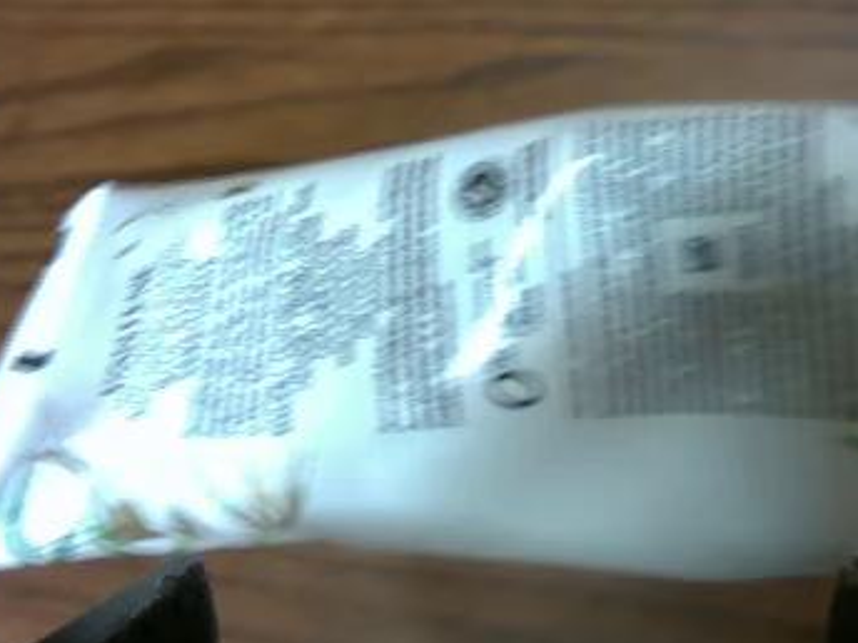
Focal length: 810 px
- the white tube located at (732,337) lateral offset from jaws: 30 millimetres to the right
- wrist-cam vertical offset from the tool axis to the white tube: 20 millimetres up
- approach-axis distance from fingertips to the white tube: 30 millimetres
